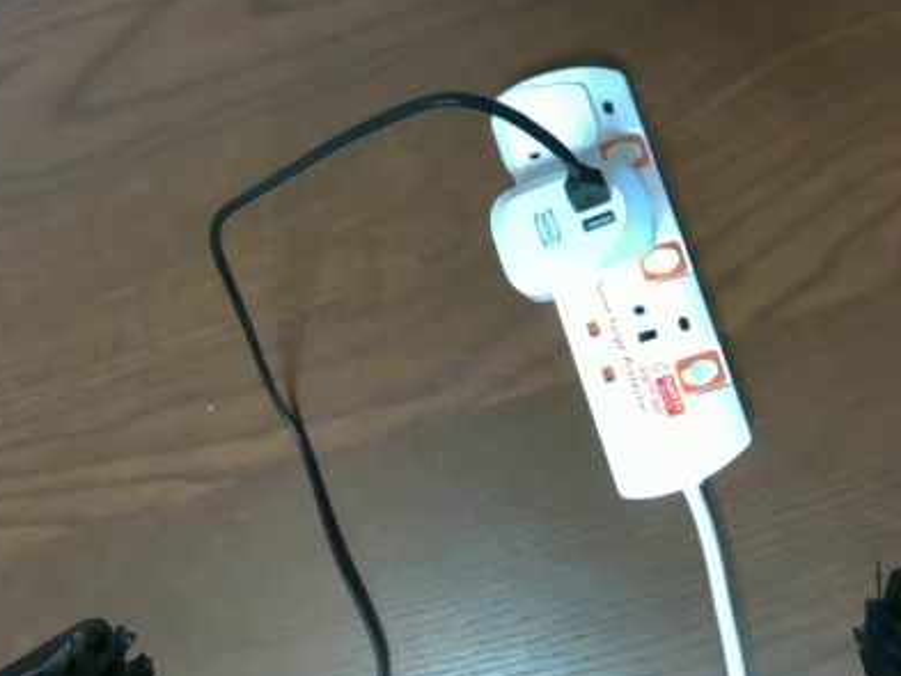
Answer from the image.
Do you know how far the fingertips are from the white power strip located at x=599, y=260? [centimetres] A rough figure will do.
Looks like 24 cm.
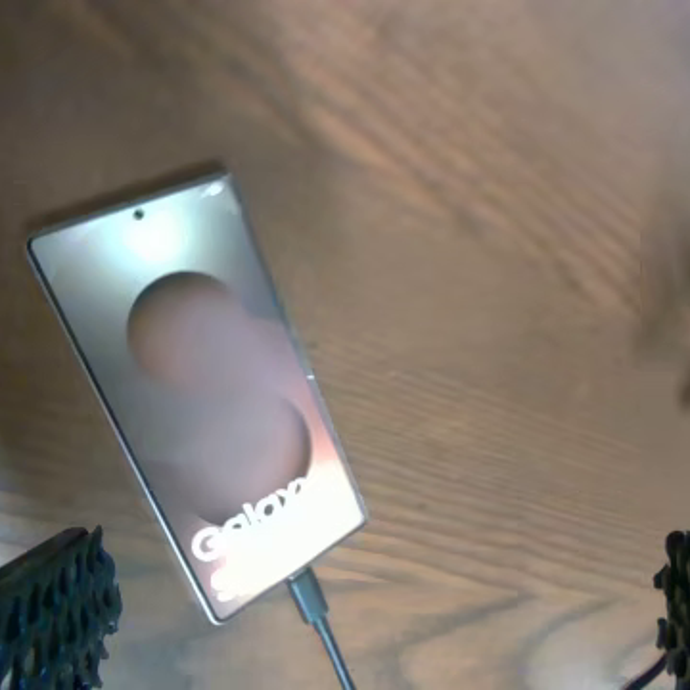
Do you know how far the fingertips are from the phone located at x=154, y=276? [centimetres] A rough figure will do.
Looks like 17 cm.
